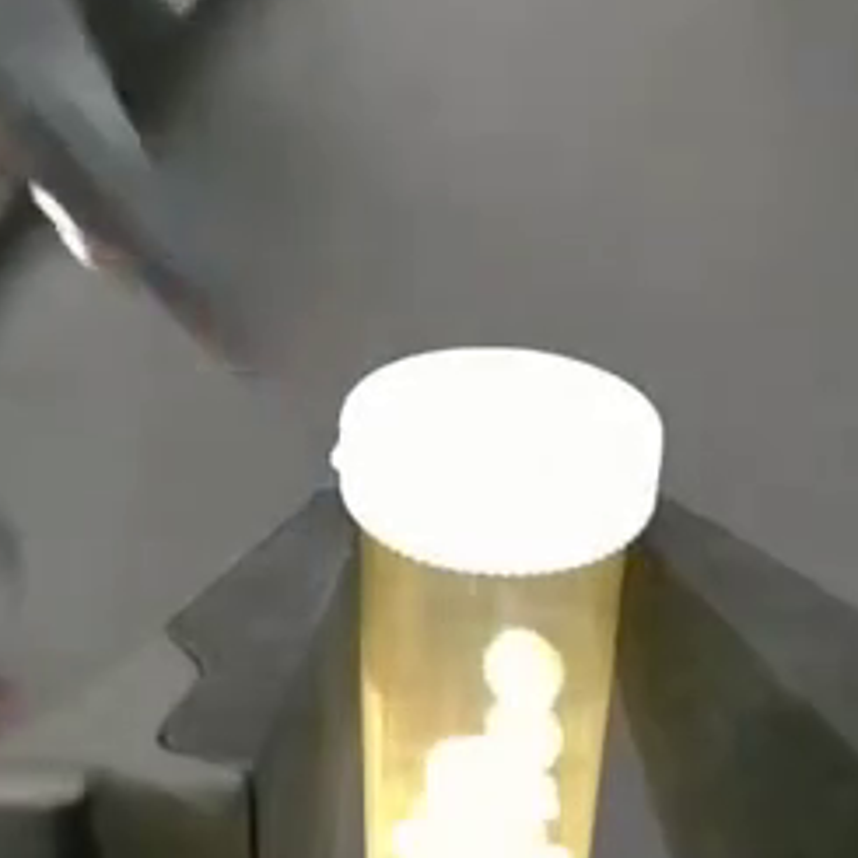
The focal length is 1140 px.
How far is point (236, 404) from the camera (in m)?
0.39
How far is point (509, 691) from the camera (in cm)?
9.9
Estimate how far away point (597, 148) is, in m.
0.36
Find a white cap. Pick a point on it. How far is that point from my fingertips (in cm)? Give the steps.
Where the fingertips would meet: at (479, 529), depth: about 10.9 cm
White cap: at (499, 436), depth: about 9.9 cm
Ahead = object depth - fingertip depth = 9.9 - 10.9 = -1.0 cm
Right of the fingertips: about 0.1 cm
Down from the fingertips: about -1.0 cm
Distance = sqrt(ahead^2 + right^2 + down^2) = sqrt((-1.0)^2 + 0.1^2 + (-1.0)^2) = 1.4 cm
